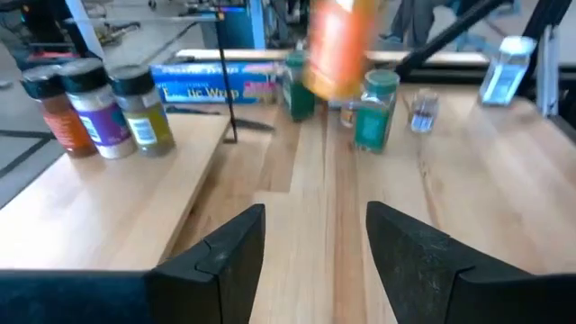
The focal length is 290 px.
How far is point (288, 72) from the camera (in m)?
0.452
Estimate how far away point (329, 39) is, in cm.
21.2
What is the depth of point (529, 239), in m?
0.308
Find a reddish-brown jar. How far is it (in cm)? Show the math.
Position in the image: (40, 84)
Edges: (37, 67), (77, 156)
Size in the image = sqrt((77 - 37)**2 + (156 - 67)**2) = 98 px
Physical size ~ 10.7 cm
Depth = focal length * physical size / size in the image = 290 * 10.7 / 98 = 31.7 cm
